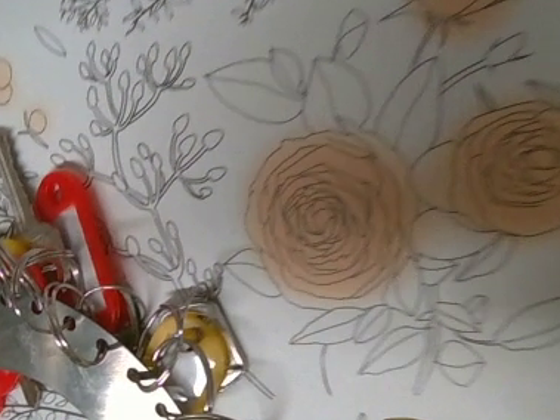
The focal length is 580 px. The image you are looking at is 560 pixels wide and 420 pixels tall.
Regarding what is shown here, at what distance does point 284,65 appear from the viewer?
0.437ft

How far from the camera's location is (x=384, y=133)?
0.126m

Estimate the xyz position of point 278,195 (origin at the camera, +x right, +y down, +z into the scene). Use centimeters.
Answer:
(-0.1, -0.3, 13.6)

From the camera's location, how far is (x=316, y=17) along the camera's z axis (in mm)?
129

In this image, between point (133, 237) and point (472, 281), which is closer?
point (472, 281)

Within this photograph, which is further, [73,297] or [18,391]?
[18,391]

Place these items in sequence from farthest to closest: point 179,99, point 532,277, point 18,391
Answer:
point 18,391
point 179,99
point 532,277

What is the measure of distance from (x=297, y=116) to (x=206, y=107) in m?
0.024

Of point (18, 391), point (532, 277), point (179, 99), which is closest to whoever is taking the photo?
point (532, 277)

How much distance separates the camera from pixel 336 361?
0.135 m

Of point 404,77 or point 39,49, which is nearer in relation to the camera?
point 404,77

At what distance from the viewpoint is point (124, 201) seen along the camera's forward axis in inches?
6.02

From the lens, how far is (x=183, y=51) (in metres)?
0.142

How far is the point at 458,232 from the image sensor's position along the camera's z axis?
0.122m

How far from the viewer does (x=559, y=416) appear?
0.118m

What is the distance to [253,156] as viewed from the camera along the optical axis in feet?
0.453

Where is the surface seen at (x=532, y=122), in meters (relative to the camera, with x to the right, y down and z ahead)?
(0.048, -0.017, 0.116)

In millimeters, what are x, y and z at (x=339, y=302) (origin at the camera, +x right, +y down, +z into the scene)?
(13, 21, 133)

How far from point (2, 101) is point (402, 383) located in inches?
5.37

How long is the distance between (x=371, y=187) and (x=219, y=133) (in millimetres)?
39

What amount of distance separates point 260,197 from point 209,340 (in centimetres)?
3.8

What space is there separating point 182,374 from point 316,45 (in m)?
0.089

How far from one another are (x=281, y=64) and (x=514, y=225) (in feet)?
0.198
